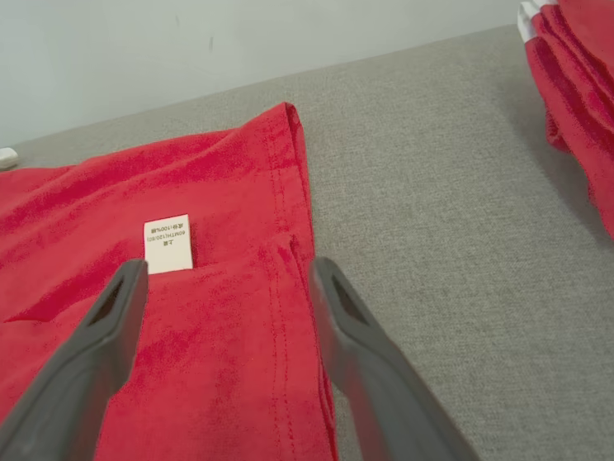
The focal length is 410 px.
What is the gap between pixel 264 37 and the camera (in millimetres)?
493

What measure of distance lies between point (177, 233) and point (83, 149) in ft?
0.65

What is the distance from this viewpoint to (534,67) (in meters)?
0.23

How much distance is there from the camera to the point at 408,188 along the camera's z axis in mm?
233

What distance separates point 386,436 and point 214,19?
1.666 feet

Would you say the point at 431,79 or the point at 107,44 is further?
the point at 107,44

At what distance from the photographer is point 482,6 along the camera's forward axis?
0.49m

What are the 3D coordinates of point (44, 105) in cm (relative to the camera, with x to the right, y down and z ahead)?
(-36.9, -17.8, 52.0)

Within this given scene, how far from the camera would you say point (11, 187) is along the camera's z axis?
28.3 cm

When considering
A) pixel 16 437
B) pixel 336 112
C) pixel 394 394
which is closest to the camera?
pixel 16 437

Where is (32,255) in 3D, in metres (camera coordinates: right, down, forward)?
(-0.171, 0.016, 0.230)

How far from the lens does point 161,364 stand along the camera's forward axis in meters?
0.17

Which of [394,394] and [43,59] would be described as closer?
[394,394]

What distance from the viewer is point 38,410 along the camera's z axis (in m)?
0.06

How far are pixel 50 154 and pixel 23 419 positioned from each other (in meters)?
0.36

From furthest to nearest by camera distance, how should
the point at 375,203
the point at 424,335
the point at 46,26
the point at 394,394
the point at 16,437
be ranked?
the point at 46,26 > the point at 375,203 > the point at 424,335 > the point at 394,394 > the point at 16,437

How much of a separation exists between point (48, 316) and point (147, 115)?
236 millimetres

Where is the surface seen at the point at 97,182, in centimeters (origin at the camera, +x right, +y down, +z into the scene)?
(-14.7, -3.4, 26.9)

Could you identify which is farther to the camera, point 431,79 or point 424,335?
point 431,79

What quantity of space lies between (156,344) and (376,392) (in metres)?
0.14

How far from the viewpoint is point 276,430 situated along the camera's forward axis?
149 millimetres

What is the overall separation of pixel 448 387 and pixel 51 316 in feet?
0.62

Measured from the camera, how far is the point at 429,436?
2.64 inches
